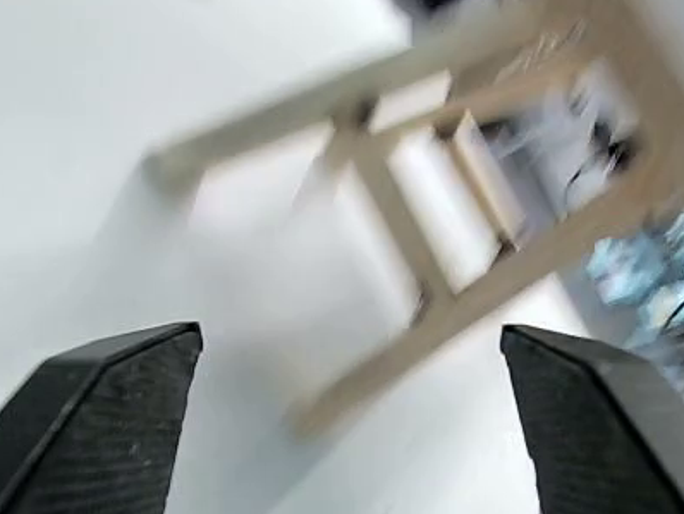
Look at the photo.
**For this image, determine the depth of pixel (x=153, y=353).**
about 8.2 centimetres

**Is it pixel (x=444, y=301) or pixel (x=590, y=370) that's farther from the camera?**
pixel (x=444, y=301)

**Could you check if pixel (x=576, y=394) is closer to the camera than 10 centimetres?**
yes

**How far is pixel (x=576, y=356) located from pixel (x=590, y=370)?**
about 0.4 centimetres

